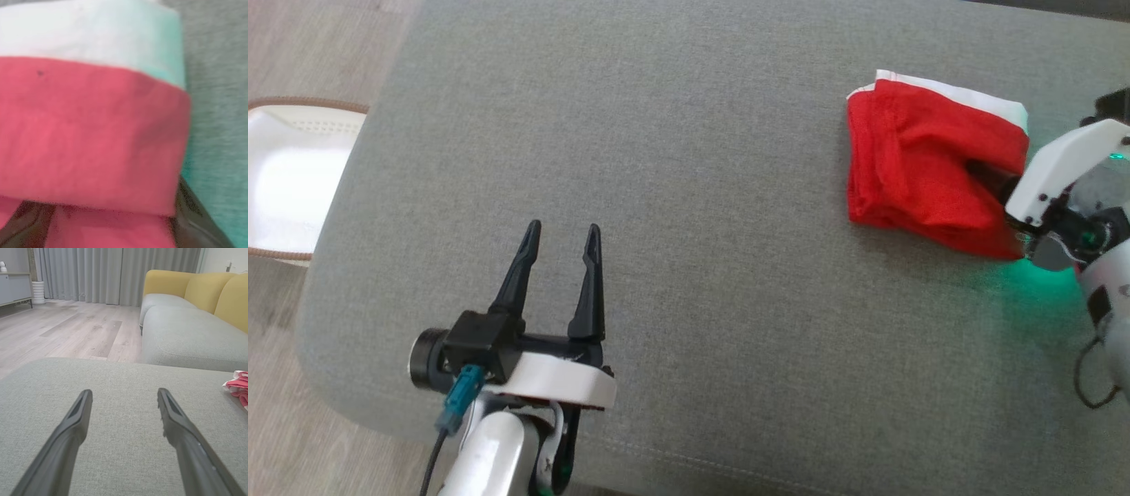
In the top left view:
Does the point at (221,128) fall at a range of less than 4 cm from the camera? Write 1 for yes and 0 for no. 0
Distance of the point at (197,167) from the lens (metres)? ~0.093 m
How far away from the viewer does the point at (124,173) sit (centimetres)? ~7.8 cm
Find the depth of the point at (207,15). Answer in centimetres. ~10.7 cm
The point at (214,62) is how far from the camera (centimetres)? ~10.1 cm
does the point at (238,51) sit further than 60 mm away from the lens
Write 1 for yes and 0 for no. 1
